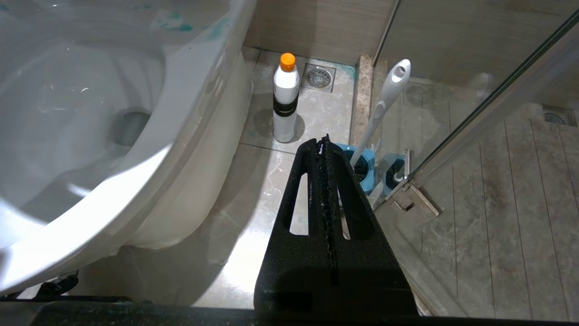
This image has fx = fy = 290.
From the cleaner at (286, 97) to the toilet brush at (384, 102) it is 28 centimeters.
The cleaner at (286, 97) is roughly 6 centimeters across.
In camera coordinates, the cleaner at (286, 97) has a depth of 65 centimeters.
